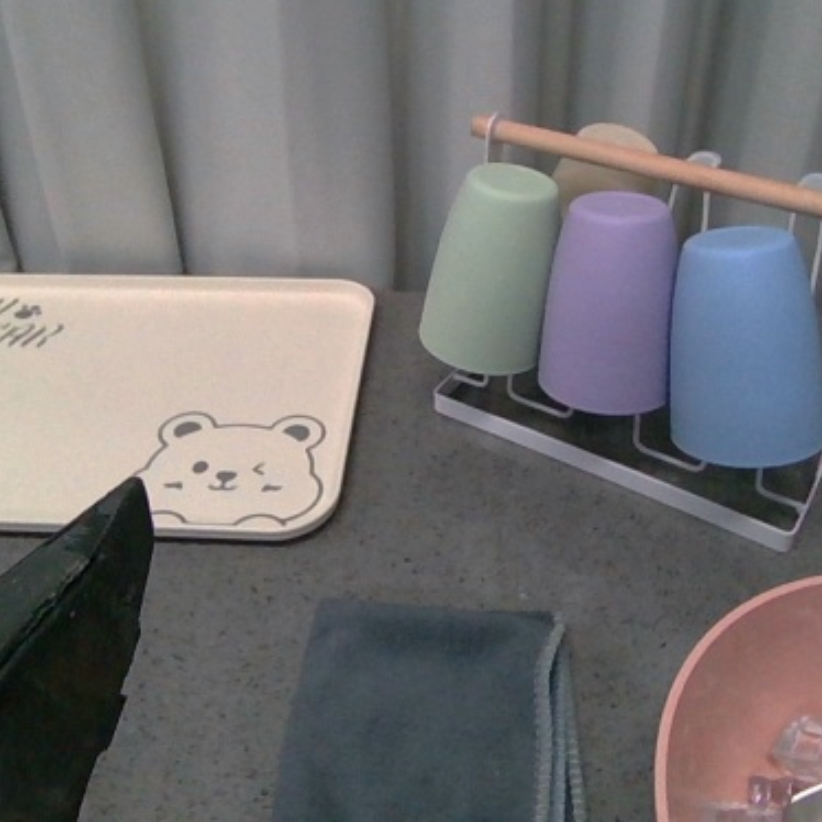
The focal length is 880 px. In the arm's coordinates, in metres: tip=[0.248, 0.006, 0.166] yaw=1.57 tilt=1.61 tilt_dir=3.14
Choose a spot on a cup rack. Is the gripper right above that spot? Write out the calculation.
Cup rack: at (761, 504)
Going straight down, the gripper lands: below the image
Gap right in the image ≈ 0.174 m
Gap up in the image ≈ 0.299 m
Image right, in the arm's axes = (cos(yaw), sin(yaw)) = (cos(1.57), sin(1.57)) = (0.001, 1.000)
Image up, in the arm's axes = (-sin(yaw), cos(yaw)) = (-1.000, 0.001)
Move = gap right × image right + gap up × image up = 0.174 × (0.001, 1.000) + 0.299 × (-1.000, 0.001) = (-0.299, 0.174) m
Target = tip + move = (0.248, 0.006) + (-0.299, 0.174) = (-0.051, 0.180) m
Length of the move = √((-0.299)² + 0.174²) = 0.346 m
Lined up (within 0.02 m)? 0.346 ≥ 0.02, so no
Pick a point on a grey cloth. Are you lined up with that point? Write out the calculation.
Grey cloth: at (429, 713)
Going straight down, the gripper lands: below the image
Gap right in the image ≈ -0.012 m
Gap up in the image ≈ 0.171 m
Image right, in the arm's axes = (cos(yaw), sin(yaw)) = (cos(1.57), sin(1.57)) = (0.001, 1.000)
Image up, in the arm's axes = (-sin(yaw), cos(yaw)) = (-1.000, 0.001)
Move = gap right × image right + gap up × image up = -0.012 × (0.001, 1.000) + 0.171 × (-1.000, 0.001) = (-0.171, -0.012) m
Target = tip + move = (0.248, 0.006) + (-0.171, -0.012) = (0.077, -0.006) m
Length of the move = √((-0.171)² + (-0.012)²) = 0.171 m
Lined up (within 0.02 m)? 0.171 ≥ 0.02, so no
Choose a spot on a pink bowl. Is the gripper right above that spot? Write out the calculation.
Pink bowl: at (732, 717)
Going straight down, the gripper lands: below the image
Gap right in the image ≈ 0.100 m
Gap up in the image ≈ 0.132 m
Image right, in the arm's axes = (cos(yaw), sin(yaw)) = (cos(1.57), sin(1.57)) = (0.001, 1.000)
Image up, in the arm's axes = (-sin(yaw), cos(yaw)) = (-1.000, 0.001)
Move = gap right × image right + gap up × image up = 0.100 × (0.001, 1.000) + 0.132 × (-1.000, 0.001) = (-0.132, 0.100) m
Target = tip + move = (0.248, 0.006) + (-0.132, 0.100) = (0.116, 0.106) m
Length of the move = √((-0.132)² + 0.100²) = 0.166 m
Lined up (within 0.02 m)? 0.166 ≥ 0.02, so no
